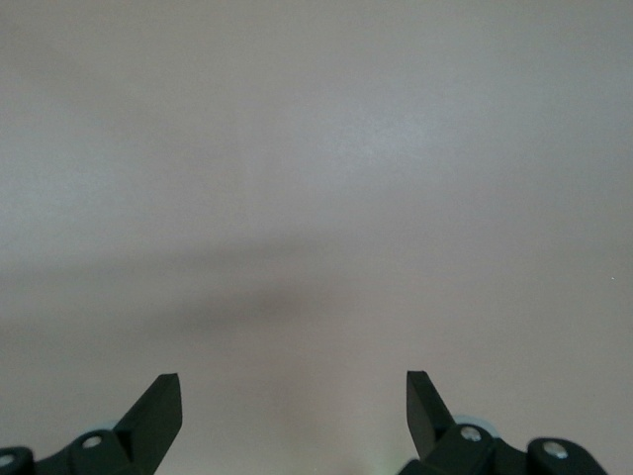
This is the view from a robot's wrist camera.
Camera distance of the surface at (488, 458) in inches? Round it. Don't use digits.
Four inches
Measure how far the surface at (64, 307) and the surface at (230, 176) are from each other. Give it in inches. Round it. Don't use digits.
Fourteen inches
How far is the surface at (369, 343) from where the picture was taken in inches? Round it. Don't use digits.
Twenty-five inches
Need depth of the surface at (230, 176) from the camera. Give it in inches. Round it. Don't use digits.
Twenty-four inches
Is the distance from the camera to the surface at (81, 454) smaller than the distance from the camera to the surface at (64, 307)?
Yes
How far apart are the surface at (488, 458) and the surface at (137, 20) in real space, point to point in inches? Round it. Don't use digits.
Twenty-seven inches
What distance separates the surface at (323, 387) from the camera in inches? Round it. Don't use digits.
Twenty-six inches
